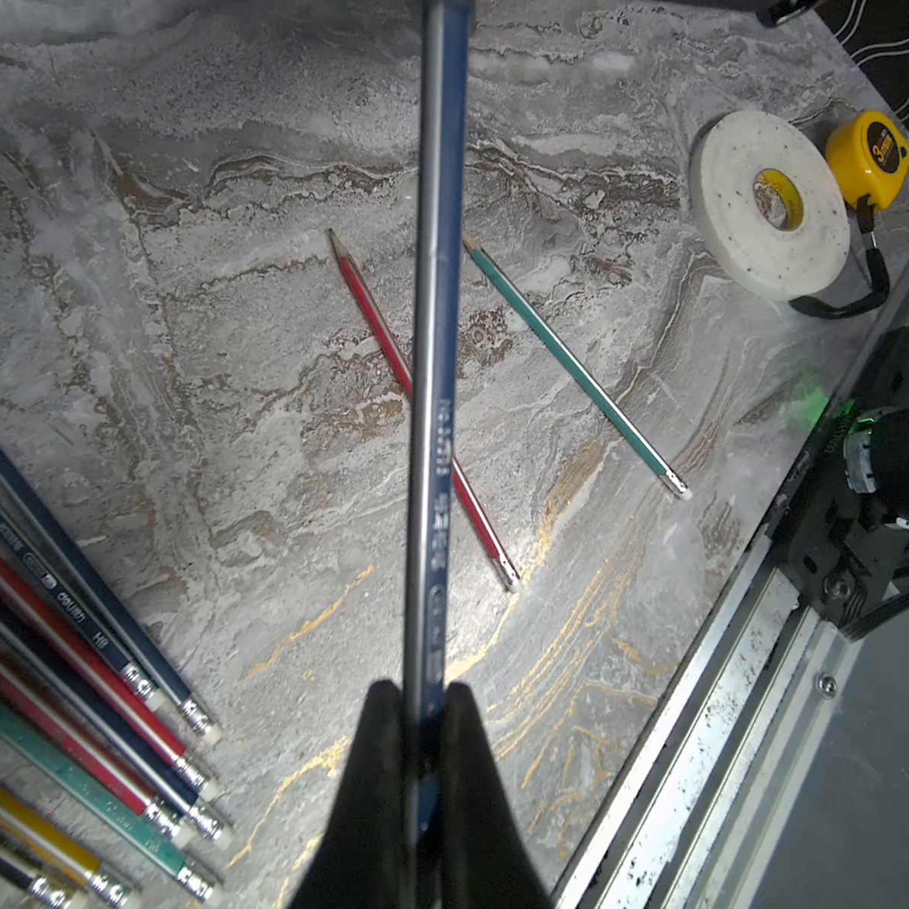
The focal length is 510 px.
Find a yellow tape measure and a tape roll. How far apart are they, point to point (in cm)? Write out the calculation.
Yellow tape measure: pixel (870, 156), depth ≈ 33.5 cm
Tape roll: pixel (769, 210), depth ≈ 33.7 cm
Difference across the image ≈ 7.4 cm
Depth difference = 33.7 − 33.5 = 0.2 cm
Distance = √(difference across the image² + depth difference²) = √(7.4² + 0.2²) = 7.4 cm
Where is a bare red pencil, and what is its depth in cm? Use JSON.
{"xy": [395, 357], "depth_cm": 24.1}
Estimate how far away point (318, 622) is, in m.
0.21
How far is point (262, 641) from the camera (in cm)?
20.8
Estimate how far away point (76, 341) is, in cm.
20.7
